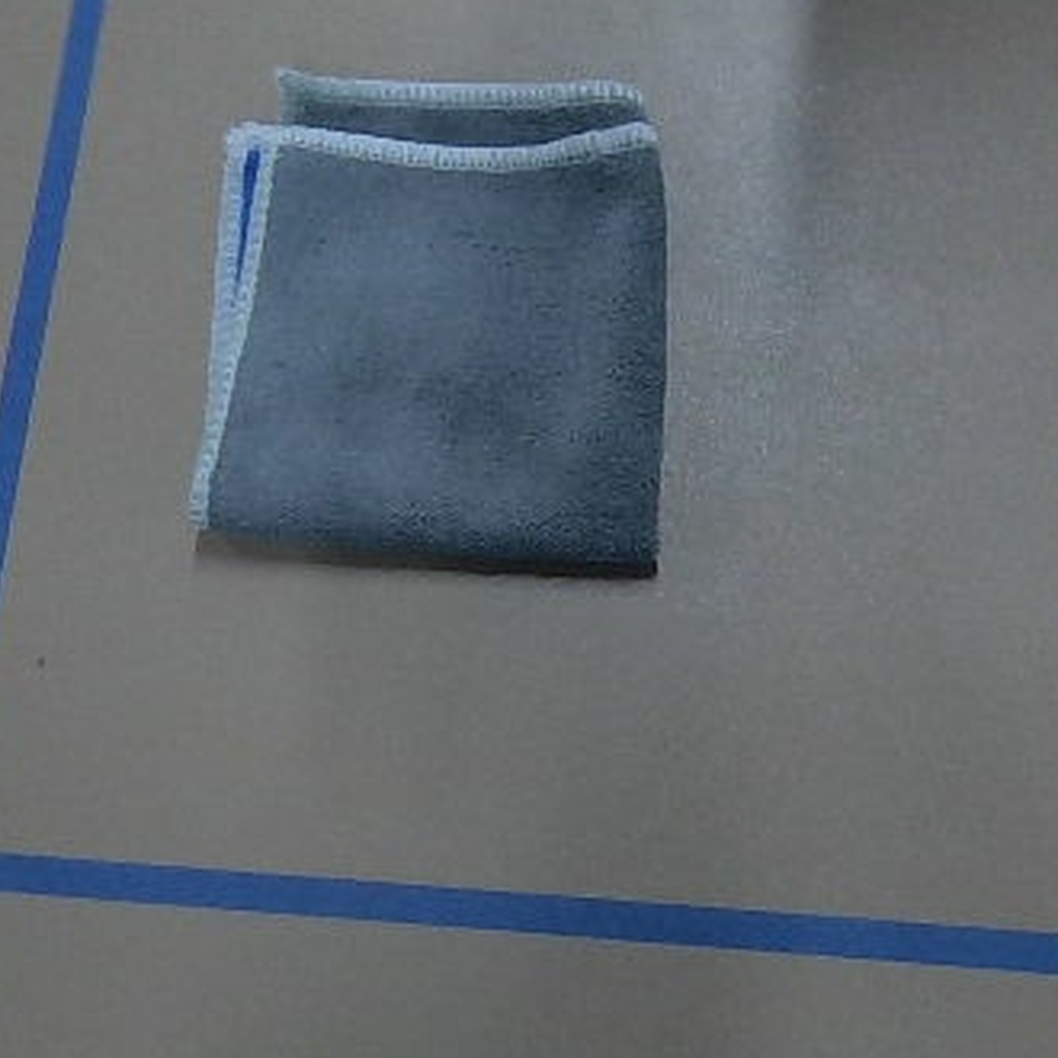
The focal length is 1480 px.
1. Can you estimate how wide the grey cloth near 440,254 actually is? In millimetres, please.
126 millimetres.
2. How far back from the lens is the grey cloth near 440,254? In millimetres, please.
407 millimetres.
